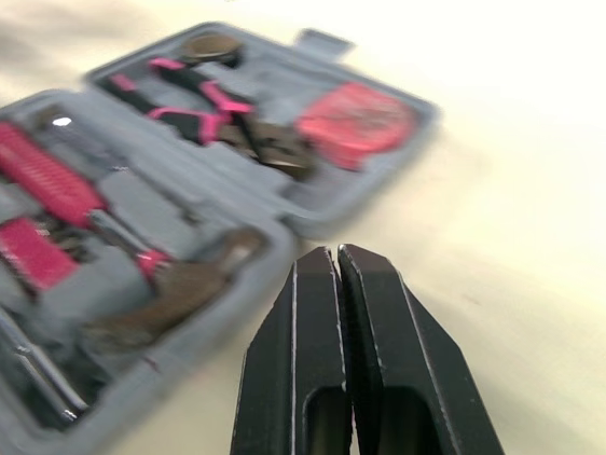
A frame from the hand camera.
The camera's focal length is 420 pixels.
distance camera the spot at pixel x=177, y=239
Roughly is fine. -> 18 cm
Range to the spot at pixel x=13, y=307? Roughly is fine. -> 16 cm
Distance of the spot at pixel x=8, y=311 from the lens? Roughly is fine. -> 16 cm
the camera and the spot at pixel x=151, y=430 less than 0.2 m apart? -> Yes
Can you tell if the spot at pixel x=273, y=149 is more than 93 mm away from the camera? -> Yes
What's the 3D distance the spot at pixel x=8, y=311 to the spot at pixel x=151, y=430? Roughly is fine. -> 7 cm
